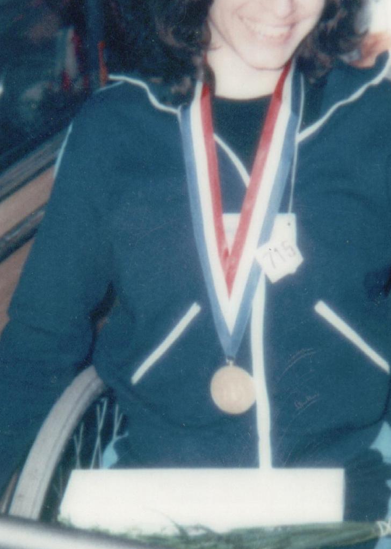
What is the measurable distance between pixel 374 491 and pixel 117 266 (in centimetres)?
57

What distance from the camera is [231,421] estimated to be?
1.47 meters

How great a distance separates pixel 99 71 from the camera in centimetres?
252

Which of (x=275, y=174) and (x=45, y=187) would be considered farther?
(x=45, y=187)

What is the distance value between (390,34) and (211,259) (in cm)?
93

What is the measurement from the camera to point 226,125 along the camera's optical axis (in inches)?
61.1

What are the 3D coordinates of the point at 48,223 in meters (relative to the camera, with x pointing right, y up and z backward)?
(-0.24, 0.08, -1.48)

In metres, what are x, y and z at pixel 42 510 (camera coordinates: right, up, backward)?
(-0.24, -0.36, -1.42)

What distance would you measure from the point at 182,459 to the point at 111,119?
1.90ft

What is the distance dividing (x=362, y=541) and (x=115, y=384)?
1.58ft

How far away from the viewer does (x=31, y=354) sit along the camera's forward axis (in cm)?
148

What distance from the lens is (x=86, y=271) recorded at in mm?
1499

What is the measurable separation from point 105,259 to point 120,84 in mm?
312

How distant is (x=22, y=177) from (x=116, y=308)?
25.7 inches

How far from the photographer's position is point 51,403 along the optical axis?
1.52 meters

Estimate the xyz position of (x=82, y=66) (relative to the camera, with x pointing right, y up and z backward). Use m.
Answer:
(-0.31, 0.57, -2.45)

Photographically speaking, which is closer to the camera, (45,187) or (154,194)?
(154,194)

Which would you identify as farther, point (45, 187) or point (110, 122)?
point (45, 187)

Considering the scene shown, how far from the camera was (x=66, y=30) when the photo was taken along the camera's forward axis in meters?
2.37

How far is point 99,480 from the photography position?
1362 mm

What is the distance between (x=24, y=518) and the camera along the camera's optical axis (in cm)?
66
